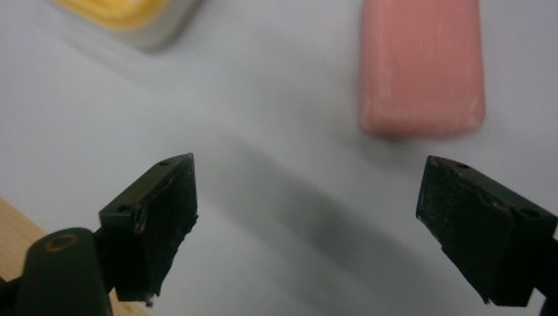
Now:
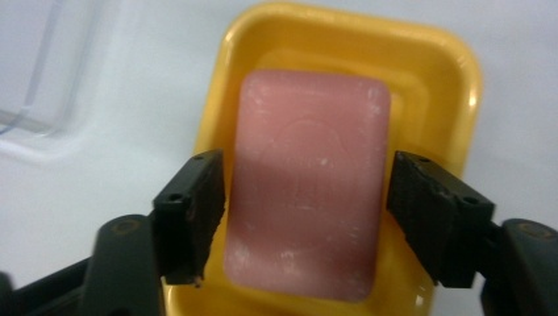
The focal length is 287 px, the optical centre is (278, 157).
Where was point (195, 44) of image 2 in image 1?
out of view
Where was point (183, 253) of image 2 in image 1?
on the gripper
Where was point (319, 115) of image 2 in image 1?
out of view
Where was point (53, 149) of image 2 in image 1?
out of view
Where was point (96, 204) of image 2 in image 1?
out of view
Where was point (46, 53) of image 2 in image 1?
out of view
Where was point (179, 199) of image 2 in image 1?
on the gripper
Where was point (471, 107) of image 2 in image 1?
out of view
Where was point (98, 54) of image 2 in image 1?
out of view
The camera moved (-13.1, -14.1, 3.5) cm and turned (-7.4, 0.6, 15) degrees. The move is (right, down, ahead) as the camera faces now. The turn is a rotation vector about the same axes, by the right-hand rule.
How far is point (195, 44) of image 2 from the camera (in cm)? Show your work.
In image 1: out of view, so can't triangulate
Depth ~ 14.5 cm
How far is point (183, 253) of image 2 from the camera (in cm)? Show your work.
In image 1: it moves with the camera, so can't triangulate
Depth ~ 6.7 cm
